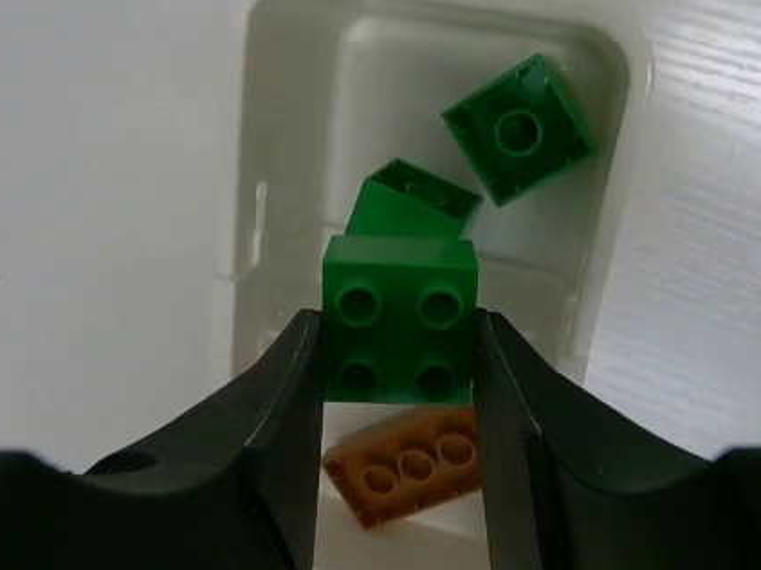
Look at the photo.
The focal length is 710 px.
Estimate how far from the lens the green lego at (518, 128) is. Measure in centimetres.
20.0
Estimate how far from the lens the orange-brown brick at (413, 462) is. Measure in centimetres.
24.6
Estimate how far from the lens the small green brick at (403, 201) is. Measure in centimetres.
20.0
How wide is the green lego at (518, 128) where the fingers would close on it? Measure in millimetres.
33
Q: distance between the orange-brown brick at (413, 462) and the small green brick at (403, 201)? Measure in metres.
0.100
